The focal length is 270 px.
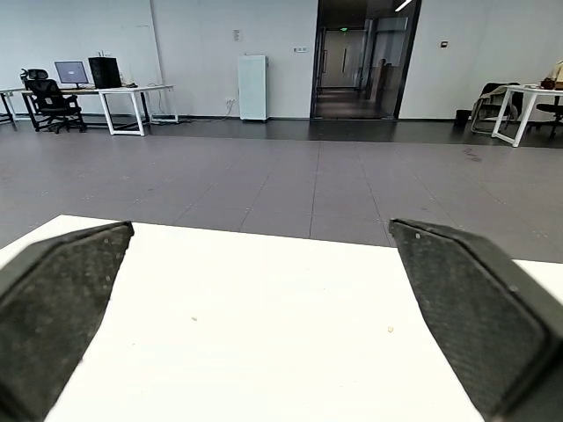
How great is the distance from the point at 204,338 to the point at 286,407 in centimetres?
11.0

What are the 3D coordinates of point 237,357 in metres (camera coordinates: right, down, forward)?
(-0.040, 0.140, 0.269)

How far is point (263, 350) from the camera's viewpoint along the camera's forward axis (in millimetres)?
276

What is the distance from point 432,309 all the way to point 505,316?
0.022m

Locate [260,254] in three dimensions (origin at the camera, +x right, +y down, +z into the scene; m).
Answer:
(-0.025, 0.054, 0.409)

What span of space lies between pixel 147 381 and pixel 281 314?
0.148 meters

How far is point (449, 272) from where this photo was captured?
6.9 centimetres

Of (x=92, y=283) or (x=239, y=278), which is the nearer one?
(x=92, y=283)

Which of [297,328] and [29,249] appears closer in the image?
[29,249]

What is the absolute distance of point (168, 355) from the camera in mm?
271

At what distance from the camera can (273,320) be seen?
307 millimetres

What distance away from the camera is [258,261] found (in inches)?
15.63

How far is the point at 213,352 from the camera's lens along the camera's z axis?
273 millimetres

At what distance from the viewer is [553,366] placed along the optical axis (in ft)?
0.150

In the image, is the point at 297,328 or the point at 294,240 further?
the point at 294,240

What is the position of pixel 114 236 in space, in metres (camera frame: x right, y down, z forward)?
(-0.052, 0.005, 0.087)

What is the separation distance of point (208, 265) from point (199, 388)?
17.4cm

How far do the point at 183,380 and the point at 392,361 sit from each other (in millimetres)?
202

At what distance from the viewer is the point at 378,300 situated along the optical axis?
333mm

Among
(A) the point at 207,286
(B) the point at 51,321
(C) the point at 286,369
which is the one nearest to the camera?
(B) the point at 51,321

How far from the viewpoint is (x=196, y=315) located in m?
0.316

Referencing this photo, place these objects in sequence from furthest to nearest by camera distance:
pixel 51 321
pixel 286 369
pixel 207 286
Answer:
pixel 207 286 → pixel 286 369 → pixel 51 321

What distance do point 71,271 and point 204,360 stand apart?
0.774ft
